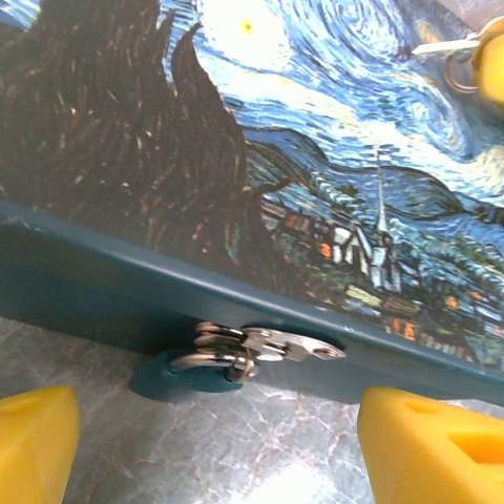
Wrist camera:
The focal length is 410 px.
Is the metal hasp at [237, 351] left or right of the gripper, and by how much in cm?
right by 0.4
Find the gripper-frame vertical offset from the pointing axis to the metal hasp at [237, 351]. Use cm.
up by 1.3
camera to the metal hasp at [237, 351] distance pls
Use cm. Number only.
9.1
